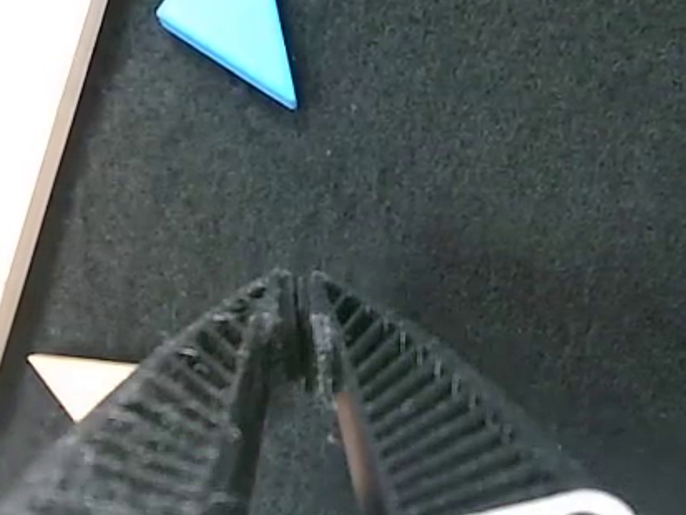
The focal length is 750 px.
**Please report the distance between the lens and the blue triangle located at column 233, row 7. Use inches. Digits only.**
6.0

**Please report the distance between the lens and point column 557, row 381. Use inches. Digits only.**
6.3

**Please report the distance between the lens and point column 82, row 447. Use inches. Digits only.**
3.7

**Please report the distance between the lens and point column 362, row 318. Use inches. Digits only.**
4.9

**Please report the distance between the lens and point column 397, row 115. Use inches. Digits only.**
6.3

